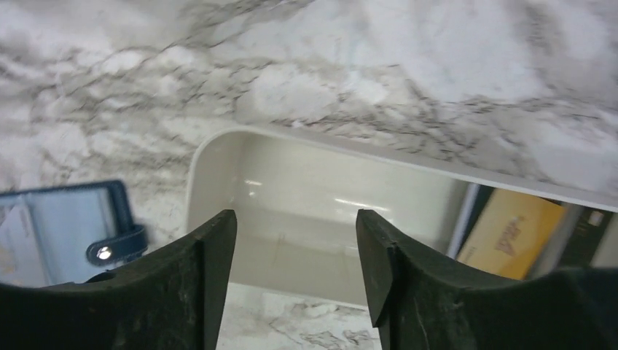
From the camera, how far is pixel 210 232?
0.364 ft

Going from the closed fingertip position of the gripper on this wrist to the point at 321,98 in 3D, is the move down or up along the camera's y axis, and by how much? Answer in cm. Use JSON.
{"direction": "up", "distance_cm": 8.1}

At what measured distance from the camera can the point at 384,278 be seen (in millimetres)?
102

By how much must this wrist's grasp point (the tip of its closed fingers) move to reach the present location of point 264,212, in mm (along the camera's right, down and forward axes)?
(-34, 12, 124)

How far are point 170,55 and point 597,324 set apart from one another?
0.278 m

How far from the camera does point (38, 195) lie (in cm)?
26.5

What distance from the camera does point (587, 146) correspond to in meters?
0.258

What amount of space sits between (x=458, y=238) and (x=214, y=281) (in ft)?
0.681

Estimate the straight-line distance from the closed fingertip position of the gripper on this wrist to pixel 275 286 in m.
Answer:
0.122

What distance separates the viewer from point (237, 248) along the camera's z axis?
10.54 inches

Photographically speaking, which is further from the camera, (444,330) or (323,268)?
(323,268)

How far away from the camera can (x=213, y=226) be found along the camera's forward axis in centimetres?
11.8

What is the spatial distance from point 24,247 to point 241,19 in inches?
10.62

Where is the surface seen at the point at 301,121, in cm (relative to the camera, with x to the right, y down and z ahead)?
(-0.8, -4.5, 25.6)

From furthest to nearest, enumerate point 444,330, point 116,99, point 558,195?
point 116,99
point 558,195
point 444,330

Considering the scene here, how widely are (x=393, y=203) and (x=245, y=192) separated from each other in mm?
127

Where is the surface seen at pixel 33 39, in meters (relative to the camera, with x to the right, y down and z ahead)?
(-0.217, -0.107, 0.243)

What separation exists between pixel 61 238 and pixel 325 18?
0.940ft

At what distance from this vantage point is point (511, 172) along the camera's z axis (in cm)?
26.3

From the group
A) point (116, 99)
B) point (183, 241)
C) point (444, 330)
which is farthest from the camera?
point (116, 99)

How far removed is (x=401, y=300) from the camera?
0.085 metres

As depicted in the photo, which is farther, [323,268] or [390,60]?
[323,268]

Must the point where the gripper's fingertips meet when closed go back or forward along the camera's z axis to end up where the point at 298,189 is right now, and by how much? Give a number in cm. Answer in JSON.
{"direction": "forward", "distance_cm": 12.0}

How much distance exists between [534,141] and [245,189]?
0.243 metres

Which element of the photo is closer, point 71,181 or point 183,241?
point 183,241

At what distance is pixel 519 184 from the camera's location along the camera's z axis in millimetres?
239

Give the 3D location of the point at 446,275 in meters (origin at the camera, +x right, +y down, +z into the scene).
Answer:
(0.031, 0.022, 0.072)
